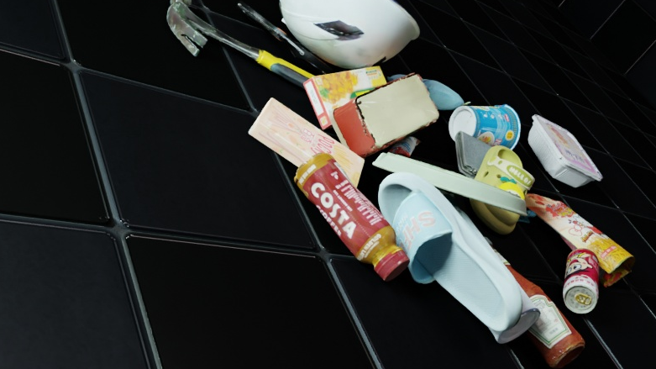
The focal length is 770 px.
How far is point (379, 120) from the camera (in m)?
1.108
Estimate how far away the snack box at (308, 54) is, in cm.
139.3
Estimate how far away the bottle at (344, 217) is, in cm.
93.4
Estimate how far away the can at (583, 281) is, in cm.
122.8
